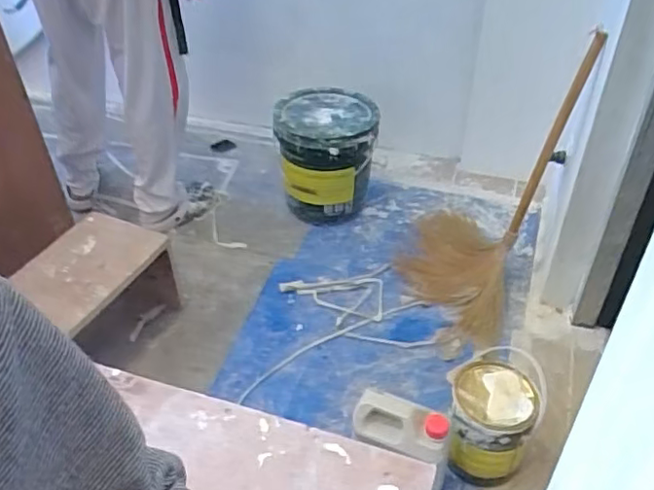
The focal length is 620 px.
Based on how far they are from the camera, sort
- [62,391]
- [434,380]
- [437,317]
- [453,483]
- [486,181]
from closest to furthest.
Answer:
1. [62,391]
2. [453,483]
3. [434,380]
4. [437,317]
5. [486,181]

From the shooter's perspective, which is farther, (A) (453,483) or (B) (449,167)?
(B) (449,167)

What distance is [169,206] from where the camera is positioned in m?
1.772

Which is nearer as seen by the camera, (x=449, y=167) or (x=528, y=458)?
(x=528, y=458)

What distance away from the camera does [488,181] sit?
2.082 meters

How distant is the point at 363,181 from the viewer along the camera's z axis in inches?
73.49

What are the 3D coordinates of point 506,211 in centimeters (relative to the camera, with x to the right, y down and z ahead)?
(58.3, -10.9, 199.9)

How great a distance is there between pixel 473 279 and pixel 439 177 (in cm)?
60.5

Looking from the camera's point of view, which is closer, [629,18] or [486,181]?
[629,18]

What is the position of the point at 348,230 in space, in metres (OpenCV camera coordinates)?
(0.065, -0.042, 1.827)

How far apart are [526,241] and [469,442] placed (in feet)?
2.892

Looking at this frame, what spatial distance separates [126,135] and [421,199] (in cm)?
92.6

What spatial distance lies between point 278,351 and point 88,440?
124.4 centimetres

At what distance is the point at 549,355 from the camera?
1518mm

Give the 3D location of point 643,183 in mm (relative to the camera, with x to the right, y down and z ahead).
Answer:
(691, -135, 1342)

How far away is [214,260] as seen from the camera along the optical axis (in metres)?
1.731

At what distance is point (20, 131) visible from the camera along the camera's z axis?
4.307ft

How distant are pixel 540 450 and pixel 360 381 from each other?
41.8 cm

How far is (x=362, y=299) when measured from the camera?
1643 millimetres

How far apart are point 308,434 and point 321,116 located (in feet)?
3.955

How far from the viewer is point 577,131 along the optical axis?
166.7 cm

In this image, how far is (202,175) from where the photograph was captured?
2.004 meters

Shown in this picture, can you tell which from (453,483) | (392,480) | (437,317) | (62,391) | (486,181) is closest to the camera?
(62,391)
